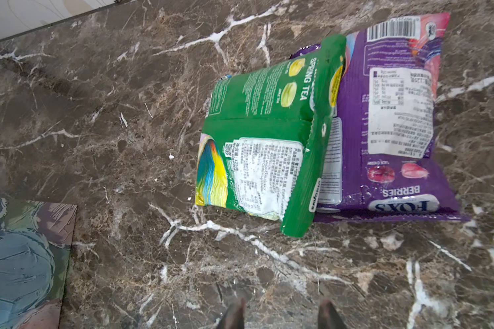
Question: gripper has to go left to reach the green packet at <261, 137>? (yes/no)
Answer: Yes

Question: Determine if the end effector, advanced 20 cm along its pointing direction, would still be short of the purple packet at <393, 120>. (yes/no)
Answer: No

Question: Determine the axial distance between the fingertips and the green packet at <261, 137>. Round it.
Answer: 10 cm from the fingertips.

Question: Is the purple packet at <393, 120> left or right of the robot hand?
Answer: right

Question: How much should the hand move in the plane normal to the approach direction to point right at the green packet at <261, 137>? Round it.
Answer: Aligning the claw with the green packet at <261, 137> in the gripper's own frame takes 1 cm left and 4 cm up.

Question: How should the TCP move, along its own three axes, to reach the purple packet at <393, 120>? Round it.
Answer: Go 8 cm right, 6 cm up and 9 cm forward.

